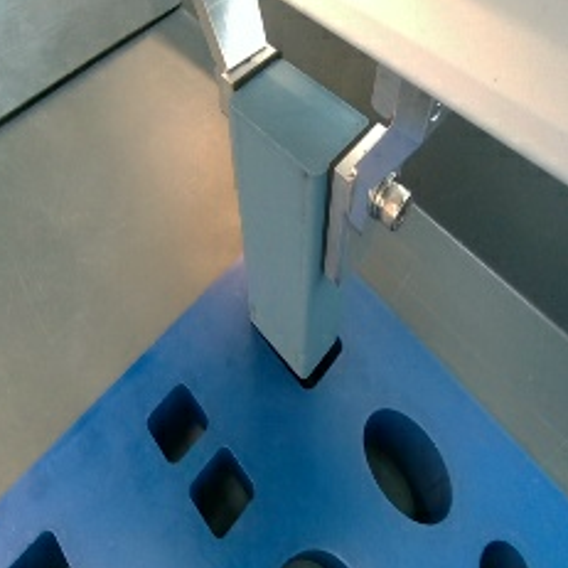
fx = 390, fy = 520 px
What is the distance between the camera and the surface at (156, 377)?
I'd estimate 18.8 cm.
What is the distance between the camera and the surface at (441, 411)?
I'd estimate 18.8 cm.
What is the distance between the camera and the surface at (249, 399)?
I'd estimate 18.6 cm.
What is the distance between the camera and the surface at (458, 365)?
I'd estimate 25.2 cm.
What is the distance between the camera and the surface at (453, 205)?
I'd estimate 28.6 cm.
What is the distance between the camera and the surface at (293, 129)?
I'd estimate 11.3 cm.
